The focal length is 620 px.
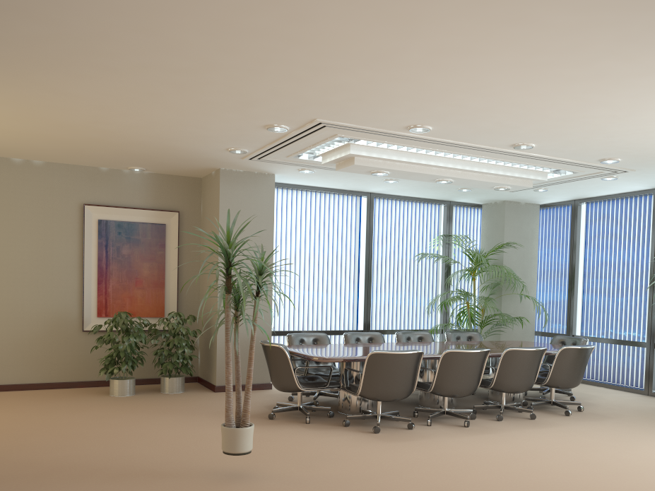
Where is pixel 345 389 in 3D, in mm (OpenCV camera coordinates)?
(199, 1561, 6636)

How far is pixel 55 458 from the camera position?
5032mm

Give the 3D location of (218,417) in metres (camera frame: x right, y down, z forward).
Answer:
(-1.21, 1.90, 6.75)

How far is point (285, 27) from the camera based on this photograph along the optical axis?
3.93 m

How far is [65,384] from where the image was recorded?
8388mm

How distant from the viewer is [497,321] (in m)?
9.94

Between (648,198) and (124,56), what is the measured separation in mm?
7969

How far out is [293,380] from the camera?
21.6 ft

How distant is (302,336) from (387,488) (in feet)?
12.6

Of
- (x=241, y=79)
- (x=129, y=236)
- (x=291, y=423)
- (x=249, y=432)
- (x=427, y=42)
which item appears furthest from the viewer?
(x=129, y=236)

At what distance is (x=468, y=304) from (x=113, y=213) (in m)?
5.37

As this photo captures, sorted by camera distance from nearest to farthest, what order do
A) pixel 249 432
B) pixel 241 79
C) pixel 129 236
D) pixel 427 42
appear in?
pixel 427 42
pixel 249 432
pixel 241 79
pixel 129 236

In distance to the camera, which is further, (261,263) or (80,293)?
(80,293)

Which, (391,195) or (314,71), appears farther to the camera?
(391,195)

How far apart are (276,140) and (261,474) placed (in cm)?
361

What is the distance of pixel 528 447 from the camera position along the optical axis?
575 centimetres

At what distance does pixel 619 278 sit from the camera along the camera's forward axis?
9.75 meters

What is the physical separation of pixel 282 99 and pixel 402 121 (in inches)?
47.4

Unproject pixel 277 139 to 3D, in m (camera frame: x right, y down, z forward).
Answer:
(-0.53, -1.12, 6.83)

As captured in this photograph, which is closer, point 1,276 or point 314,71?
point 314,71

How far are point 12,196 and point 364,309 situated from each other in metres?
5.35

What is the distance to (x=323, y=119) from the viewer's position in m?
5.96

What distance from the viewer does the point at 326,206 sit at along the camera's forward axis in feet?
33.2
